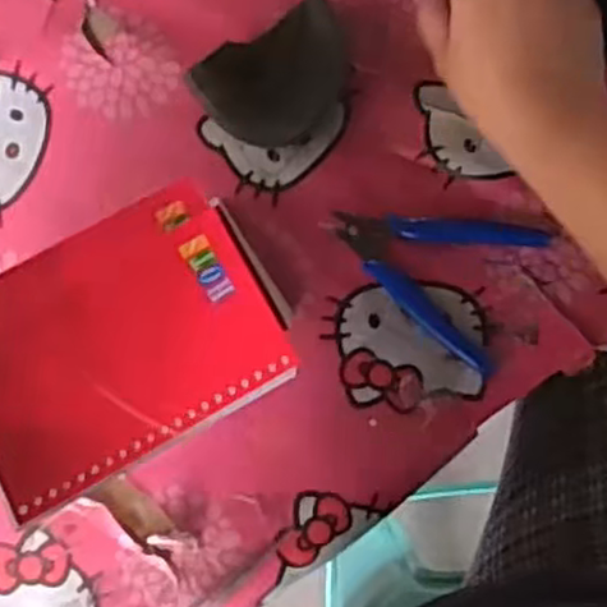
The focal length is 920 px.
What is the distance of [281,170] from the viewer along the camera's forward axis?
52.9 cm

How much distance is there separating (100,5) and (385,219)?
0.209 m

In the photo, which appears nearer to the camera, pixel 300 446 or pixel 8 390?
pixel 8 390

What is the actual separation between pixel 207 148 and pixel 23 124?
10.6 centimetres

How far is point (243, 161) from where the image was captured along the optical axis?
53.2 centimetres

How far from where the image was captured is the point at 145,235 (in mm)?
424

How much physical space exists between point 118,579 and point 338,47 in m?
0.311

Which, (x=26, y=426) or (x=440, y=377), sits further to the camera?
(x=440, y=377)

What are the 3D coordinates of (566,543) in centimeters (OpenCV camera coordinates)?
(15.0, 13.6, 50.9)

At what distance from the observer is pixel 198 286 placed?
412mm

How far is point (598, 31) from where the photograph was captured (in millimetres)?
430

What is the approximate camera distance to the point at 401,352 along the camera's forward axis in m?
0.508

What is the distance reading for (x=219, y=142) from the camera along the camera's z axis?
53.4 centimetres

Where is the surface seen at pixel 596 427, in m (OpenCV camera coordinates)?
(0.173, 0.073, 0.526)

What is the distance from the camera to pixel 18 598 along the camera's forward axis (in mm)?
511

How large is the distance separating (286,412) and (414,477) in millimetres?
78

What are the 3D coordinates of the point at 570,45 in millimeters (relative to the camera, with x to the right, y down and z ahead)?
(127, -123, 419)

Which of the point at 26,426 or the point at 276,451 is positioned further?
the point at 276,451

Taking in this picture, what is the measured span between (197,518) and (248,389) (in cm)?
13.8

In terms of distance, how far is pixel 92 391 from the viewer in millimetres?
416
